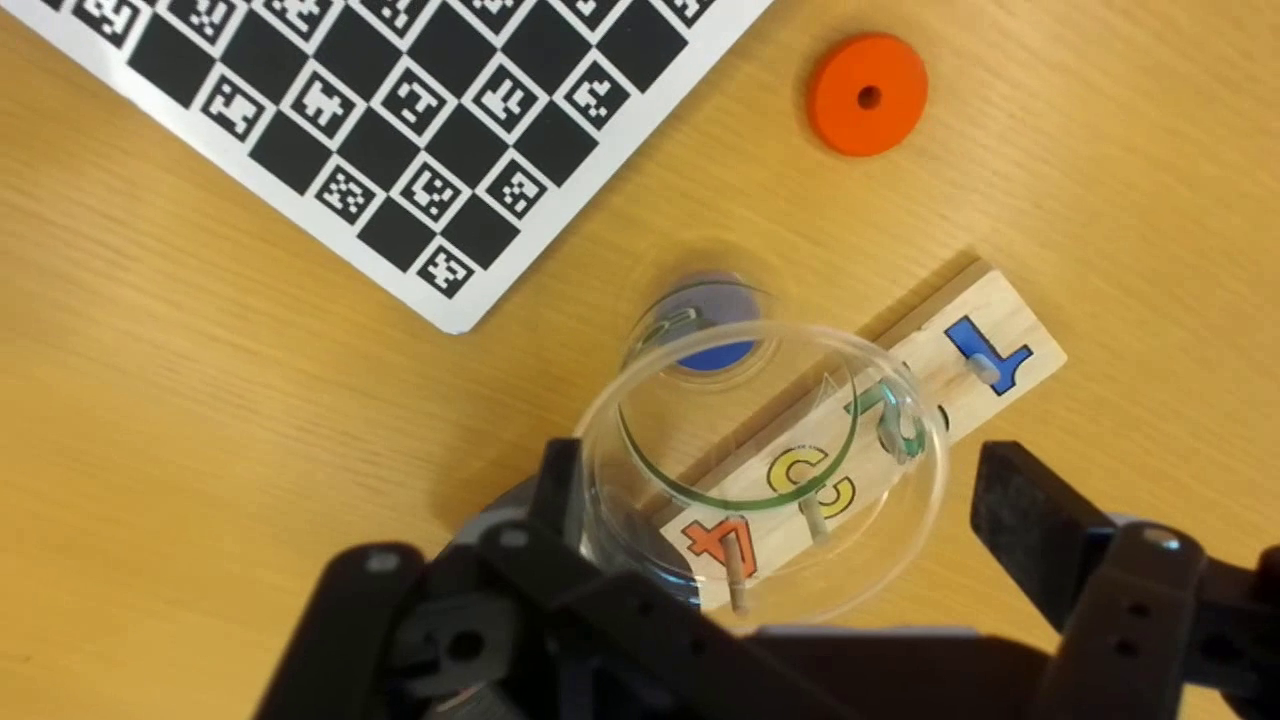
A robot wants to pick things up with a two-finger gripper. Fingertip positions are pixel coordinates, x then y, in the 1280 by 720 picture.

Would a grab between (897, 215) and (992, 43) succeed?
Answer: No

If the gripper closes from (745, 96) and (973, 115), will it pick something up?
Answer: Yes

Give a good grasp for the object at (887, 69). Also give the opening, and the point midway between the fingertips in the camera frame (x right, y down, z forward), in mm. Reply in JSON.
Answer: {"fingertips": [[817, 179], [913, 2]], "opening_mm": 59, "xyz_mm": [71, -87, 238]}

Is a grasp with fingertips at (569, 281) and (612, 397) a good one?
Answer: No

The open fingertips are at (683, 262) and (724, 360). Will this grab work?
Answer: Yes

